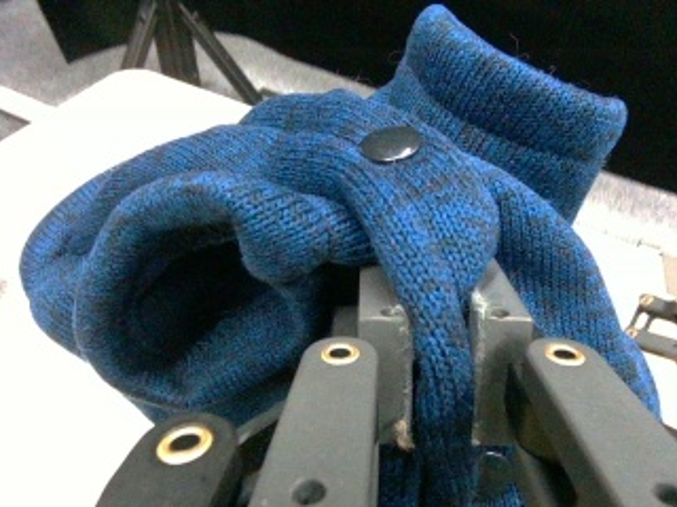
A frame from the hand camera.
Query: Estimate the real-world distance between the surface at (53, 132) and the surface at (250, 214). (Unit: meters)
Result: 0.362m
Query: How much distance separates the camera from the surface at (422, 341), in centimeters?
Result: 8.0cm
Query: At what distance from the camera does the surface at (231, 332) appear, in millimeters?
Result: 107mm
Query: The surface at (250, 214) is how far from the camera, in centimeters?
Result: 8.5cm
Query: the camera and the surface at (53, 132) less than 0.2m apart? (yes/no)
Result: no
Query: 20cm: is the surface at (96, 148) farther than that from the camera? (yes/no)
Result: yes
